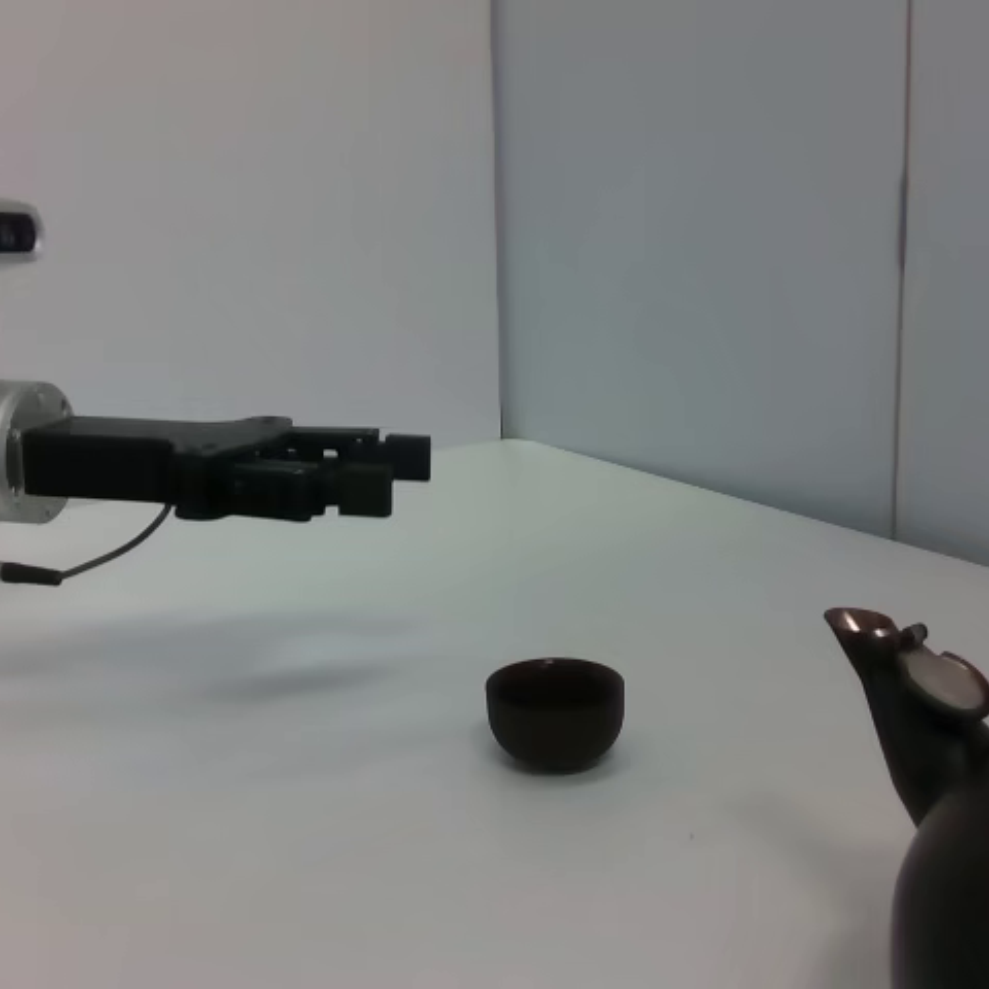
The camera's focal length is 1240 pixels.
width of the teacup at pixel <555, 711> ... 4.8cm
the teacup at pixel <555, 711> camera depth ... 43.6cm
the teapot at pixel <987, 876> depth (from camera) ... 25.9cm
